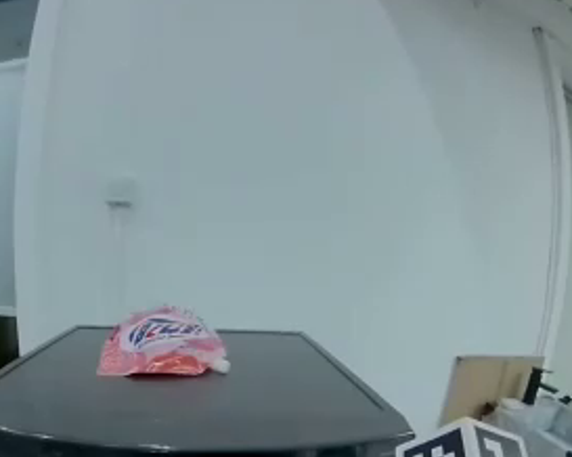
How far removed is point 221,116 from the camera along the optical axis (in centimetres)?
104.3

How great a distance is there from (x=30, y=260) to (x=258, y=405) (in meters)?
0.94

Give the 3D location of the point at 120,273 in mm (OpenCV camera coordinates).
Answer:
(-532, 130, 926)

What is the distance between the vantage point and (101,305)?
0.90 metres

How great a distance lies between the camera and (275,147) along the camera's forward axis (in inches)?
42.52

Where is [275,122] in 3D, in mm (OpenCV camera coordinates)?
(-27, -354, 1086)

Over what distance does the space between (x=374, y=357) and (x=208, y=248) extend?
2.381 feet

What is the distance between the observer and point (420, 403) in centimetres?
118.1

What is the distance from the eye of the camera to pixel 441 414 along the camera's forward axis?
1.21 m

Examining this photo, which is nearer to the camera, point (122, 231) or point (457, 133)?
point (122, 231)

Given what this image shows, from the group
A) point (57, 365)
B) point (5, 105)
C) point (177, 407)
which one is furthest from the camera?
point (5, 105)

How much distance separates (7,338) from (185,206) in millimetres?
1152

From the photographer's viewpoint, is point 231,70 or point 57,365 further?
point 231,70

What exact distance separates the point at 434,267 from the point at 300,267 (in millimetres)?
536

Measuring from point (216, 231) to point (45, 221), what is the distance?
58.9 cm

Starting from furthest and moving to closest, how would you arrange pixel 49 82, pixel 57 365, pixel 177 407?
pixel 49 82
pixel 57 365
pixel 177 407

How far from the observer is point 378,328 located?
1.14 metres

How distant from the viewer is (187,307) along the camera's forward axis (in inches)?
38.31

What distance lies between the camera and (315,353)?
0.63 meters

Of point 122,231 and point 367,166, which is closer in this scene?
point 122,231

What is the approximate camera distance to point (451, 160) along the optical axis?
1.26m

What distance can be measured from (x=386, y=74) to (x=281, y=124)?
47.1cm

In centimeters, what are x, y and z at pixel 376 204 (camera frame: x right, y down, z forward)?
(31.5, -8.9, 115.8)
